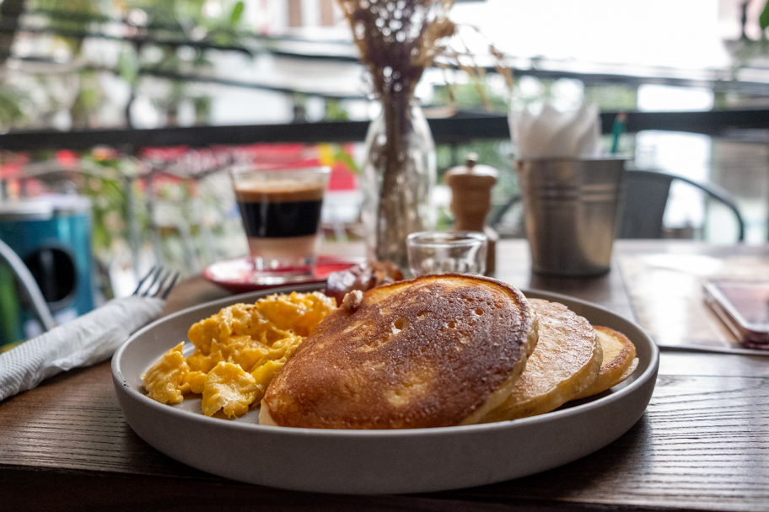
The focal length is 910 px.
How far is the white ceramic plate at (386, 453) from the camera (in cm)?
39.1
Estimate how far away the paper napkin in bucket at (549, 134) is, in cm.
84.2
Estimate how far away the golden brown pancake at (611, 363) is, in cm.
56.1
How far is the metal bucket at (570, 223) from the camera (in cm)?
84.1
